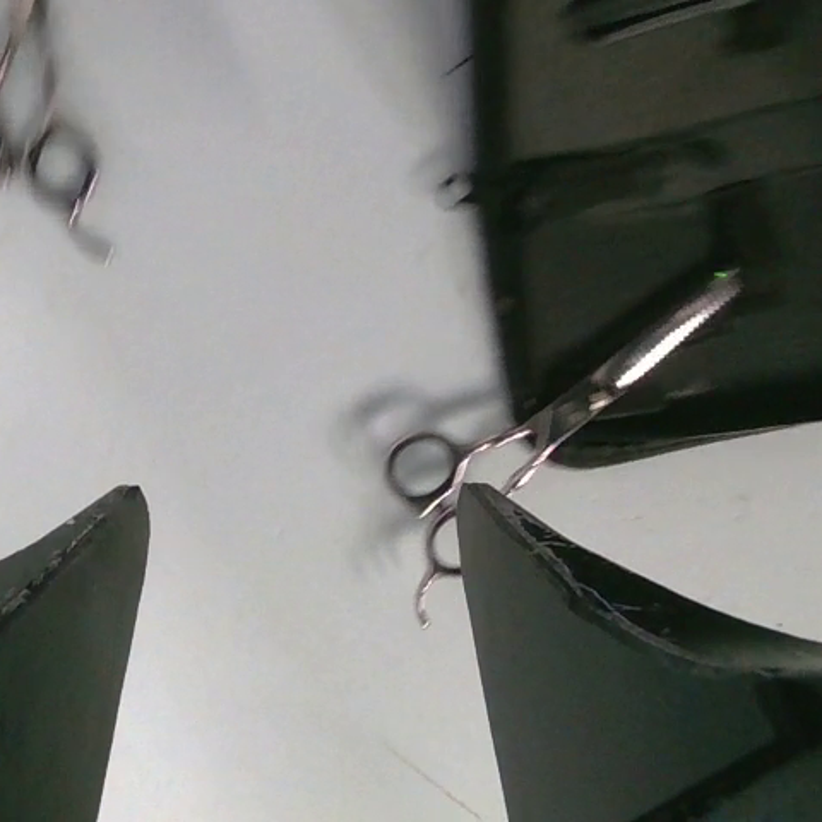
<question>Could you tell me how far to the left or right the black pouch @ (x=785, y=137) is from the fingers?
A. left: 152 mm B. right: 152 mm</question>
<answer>B</answer>
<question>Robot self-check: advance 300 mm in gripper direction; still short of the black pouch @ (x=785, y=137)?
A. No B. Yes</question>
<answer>A</answer>
